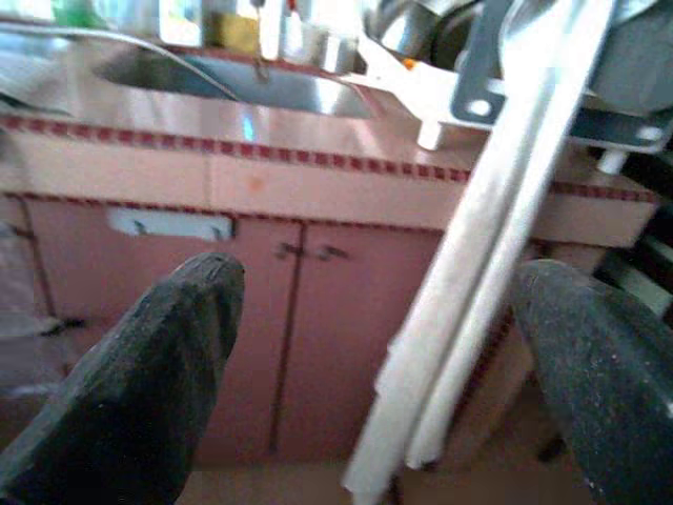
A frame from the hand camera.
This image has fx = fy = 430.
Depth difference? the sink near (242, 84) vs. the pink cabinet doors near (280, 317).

About 20.8 cm.

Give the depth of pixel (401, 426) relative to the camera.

About 66.1 cm.

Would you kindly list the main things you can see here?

Sink, counter, cabinets, dish rack, long pale objects, gripper fingers.

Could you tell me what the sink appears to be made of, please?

The sink seems to be made of metal, probably stainless steel.

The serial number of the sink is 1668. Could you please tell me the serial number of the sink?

The serial number of the sink is 1668.

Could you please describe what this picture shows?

A blurry view of a kitchen, with a sink set into a tiled counter above pink cabinets, a dish rack on the right, and dark gripper fingers in the foreground.

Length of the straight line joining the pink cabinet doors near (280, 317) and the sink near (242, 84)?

About 49.2 cm.

